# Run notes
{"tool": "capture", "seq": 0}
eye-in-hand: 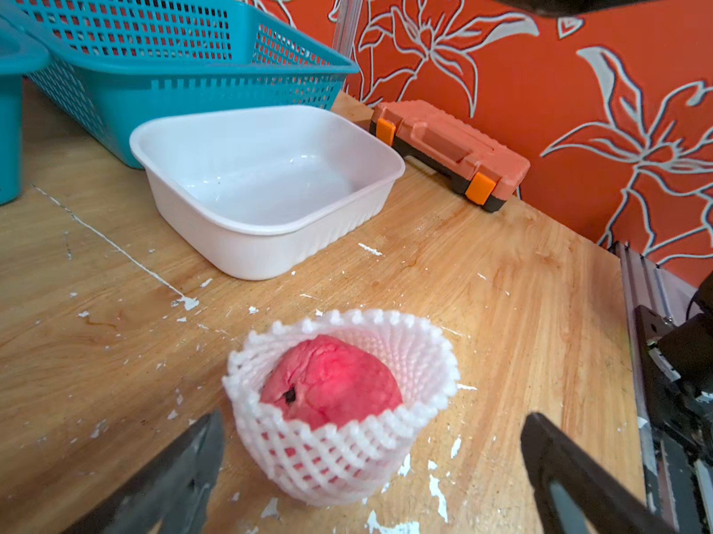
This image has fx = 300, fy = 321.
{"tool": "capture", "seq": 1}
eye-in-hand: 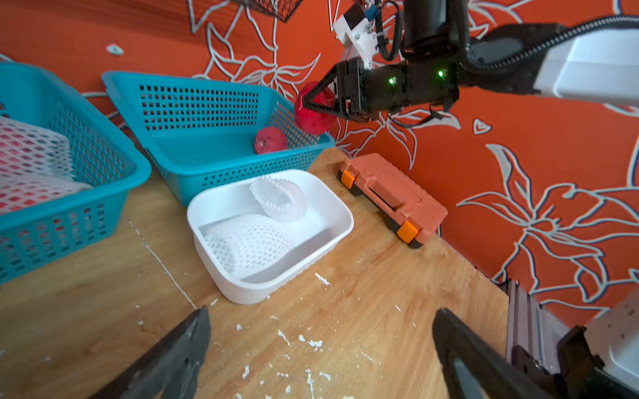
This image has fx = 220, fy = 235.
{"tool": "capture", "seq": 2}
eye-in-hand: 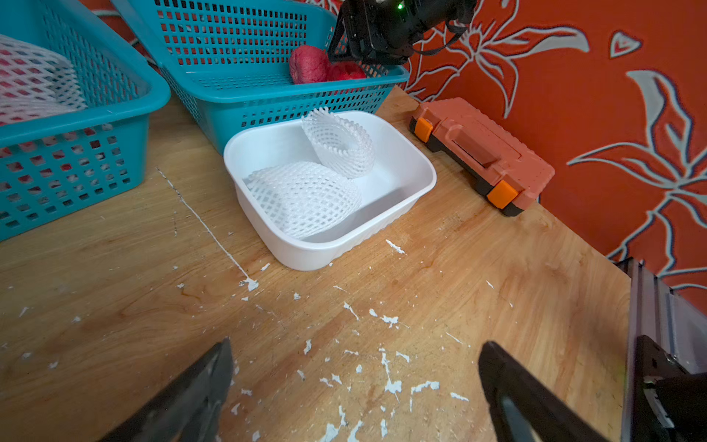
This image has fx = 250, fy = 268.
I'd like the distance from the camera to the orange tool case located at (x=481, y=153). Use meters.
0.46

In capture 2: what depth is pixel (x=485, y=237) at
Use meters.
0.40

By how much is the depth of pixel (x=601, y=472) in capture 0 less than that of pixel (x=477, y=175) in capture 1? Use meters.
0.52

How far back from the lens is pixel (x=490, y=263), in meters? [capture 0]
0.38

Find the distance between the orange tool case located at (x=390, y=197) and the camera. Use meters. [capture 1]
0.55

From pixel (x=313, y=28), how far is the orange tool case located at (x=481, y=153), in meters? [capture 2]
0.41

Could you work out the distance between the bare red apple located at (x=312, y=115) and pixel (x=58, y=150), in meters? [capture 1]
0.33

